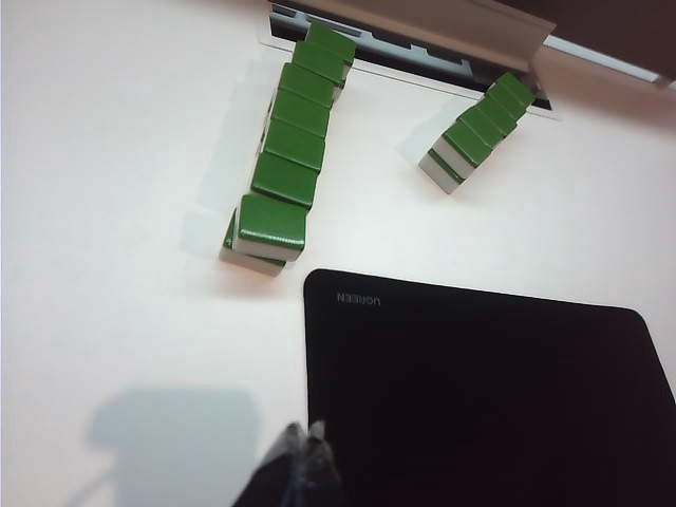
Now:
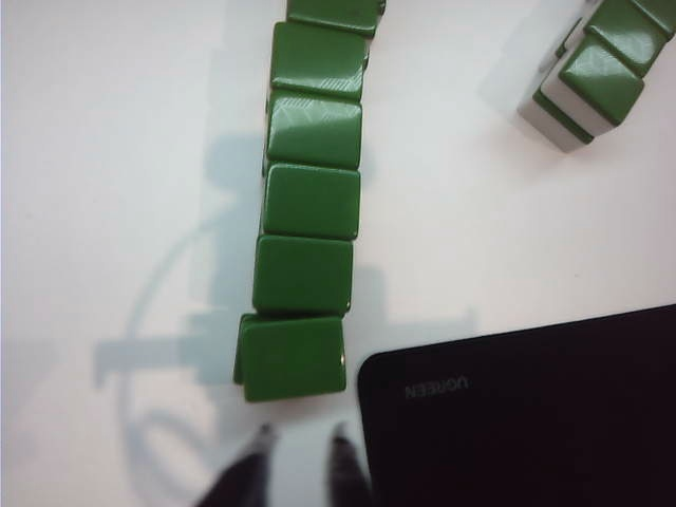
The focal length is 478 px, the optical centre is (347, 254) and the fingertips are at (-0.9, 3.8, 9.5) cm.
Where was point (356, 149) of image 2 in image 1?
[324, 128]
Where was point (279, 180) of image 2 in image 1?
[277, 127]
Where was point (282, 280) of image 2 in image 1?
[272, 177]
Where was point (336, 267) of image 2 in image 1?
[306, 182]
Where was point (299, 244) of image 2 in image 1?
[284, 162]
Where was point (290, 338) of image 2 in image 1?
[273, 209]
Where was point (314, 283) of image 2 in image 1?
[291, 185]
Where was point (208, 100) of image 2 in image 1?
[228, 105]
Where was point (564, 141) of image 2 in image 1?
[445, 183]
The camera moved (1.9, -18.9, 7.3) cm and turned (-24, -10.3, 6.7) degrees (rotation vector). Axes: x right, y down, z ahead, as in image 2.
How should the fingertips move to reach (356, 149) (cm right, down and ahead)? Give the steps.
Same point in image 1: (324, 128)
Lens distortion: small
Corrected for the turn = (324, 128) rotated by (24, 10.3, -6.7) degrees = (384, -132)
Shift in y = -132 − 149 = -281 px
Pixels from centre = -132 − 254 = -386 px
Depth = (focal length × move down − pixels from centre × move ahead) / shift = (478 × (-18.9) − (-386) × 7.3) / (-281) = (-9034.2 − (-2817.8)) / (-281) = -6216.4 / (-281) = 22.1 cm
Right of the camera = (x − centre x) × depth / focal length = (356 − 347) × 22.1 / 478 = 0.4 cm
Down from the camera = (y − centre y) × depth / focal length = (149 − 254) × 22.1 / 478 = -4.9 cm
Offset = (right, down, depth) − fingertips = (0.4, -4.9, 22.1) − (-0.9, 3.8, 9.5) = (1.3, -8.7, 12.6) cm
Between the fingers? no
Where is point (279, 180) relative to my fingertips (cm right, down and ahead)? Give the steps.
Same point in image 1: (277, 127)
Lens distortion: small
Corrected for the turn = (277, 127) rotated by (24, 10.3, -6.7) degrees = (327, -120)
Shift in y = -120 − 180 = -300 px
Pixels from centre = -120 − 254 = -374 px
Depth = (focal length × move down − pixels from centre × move ahead) / shift = (478 × (-18.9) − (-374) × 7.3) / (-300) = (-9034.2 − (-2730.2)) / (-300) = -6304 / (-300) = 21.0 cm
Right of the camera = (x − centre x) × depth / focal length = (279 − 347) × 21.0 / 478 = -3.0 cm
Down from the camera = (y − centre y) × depth / focal length = (180 − 254) × 21.0 / 478 = -3.3 cm
Offset = (right, down, depth) − fingertips = (-3.0, -3.3, 21.0) − (-0.9, 3.8, 9.5) = (-2.1, -7.1, 11.5) cm
Between the fingers? no
